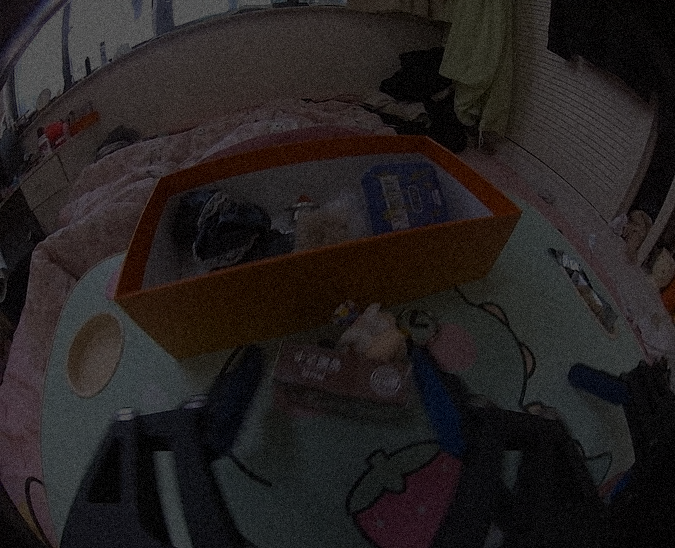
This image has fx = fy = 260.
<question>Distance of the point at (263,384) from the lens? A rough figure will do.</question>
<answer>Roughly 5 in.</answer>
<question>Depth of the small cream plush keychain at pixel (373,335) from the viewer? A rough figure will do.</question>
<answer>Roughly 4 in.</answer>
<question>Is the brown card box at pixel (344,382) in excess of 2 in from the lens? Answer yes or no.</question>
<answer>Yes.</answer>
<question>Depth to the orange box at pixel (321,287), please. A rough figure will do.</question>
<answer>Roughly 5 in.</answer>
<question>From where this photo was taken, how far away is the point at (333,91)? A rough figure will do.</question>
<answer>Roughly 40 in.</answer>
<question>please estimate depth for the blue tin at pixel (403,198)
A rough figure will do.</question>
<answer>Roughly 7 in.</answer>
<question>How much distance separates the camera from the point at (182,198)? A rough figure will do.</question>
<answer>Roughly 7 in.</answer>
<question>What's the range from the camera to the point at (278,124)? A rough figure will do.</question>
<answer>Roughly 21 in.</answer>
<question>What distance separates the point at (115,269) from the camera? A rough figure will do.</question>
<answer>Roughly 8 in.</answer>
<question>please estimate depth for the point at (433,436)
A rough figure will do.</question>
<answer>Roughly 4 in.</answer>
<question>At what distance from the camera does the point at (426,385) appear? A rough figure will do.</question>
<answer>Roughly 4 in.</answer>
